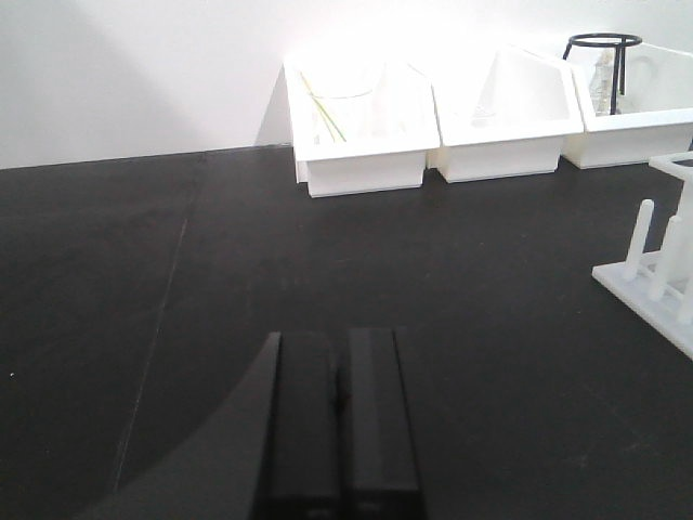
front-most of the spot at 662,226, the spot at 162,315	the spot at 162,315
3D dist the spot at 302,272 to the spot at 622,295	0.253 metres
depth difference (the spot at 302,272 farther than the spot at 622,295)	0.069 metres
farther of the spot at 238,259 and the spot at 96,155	the spot at 96,155
